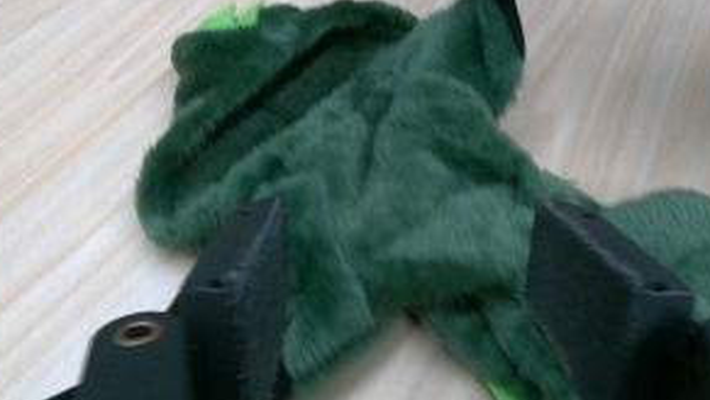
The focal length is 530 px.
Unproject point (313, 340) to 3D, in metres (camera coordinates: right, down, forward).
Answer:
(-0.012, 0.042, 0.160)

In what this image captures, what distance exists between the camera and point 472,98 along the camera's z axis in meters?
0.188

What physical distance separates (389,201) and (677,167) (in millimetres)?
146

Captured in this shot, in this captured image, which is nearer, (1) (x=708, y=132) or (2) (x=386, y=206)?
(2) (x=386, y=206)

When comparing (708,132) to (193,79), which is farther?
(708,132)

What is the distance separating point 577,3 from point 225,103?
210 mm

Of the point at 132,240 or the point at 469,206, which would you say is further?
the point at 132,240

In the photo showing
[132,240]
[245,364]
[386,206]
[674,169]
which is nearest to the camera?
[245,364]

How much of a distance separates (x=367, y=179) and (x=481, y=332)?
2.53 inches

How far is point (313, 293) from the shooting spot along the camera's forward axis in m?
0.162

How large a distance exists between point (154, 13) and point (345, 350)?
21.2cm

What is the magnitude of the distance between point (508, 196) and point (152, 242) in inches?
5.35

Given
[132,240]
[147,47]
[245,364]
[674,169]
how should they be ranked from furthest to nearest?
[147,47], [674,169], [132,240], [245,364]

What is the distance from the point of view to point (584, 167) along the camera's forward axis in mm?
232

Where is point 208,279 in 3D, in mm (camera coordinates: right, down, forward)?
(-21, 11, 75)

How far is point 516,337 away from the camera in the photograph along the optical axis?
167 mm

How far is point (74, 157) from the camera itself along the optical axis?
0.230 metres

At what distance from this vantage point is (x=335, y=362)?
168 millimetres

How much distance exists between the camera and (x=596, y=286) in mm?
79

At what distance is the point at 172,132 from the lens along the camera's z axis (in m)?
0.199

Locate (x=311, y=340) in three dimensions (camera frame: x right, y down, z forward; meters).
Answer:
(-0.013, 0.042, 0.159)

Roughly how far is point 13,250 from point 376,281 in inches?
5.71

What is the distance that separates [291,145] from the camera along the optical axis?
0.197 metres
